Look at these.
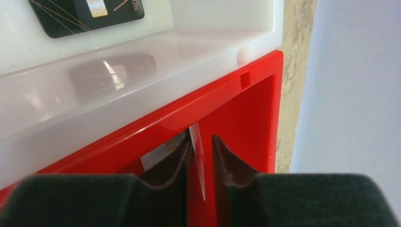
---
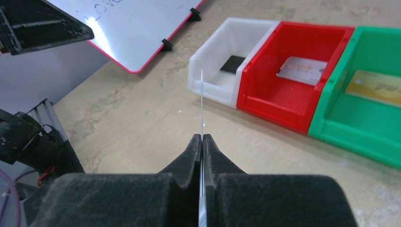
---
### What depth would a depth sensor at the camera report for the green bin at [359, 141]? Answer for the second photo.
0.251 metres

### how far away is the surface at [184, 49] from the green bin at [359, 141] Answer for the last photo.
0.461 metres

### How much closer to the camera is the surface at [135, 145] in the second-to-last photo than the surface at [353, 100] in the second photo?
0.257 metres

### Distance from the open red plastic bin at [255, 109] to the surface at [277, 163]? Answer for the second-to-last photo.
0.285 metres

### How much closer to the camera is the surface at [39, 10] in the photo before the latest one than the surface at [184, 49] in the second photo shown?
0.481 metres

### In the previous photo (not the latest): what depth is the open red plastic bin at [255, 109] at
0.127 metres

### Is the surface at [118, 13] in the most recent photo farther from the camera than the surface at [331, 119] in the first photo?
yes

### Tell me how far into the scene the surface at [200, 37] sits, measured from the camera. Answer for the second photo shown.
0.584 metres

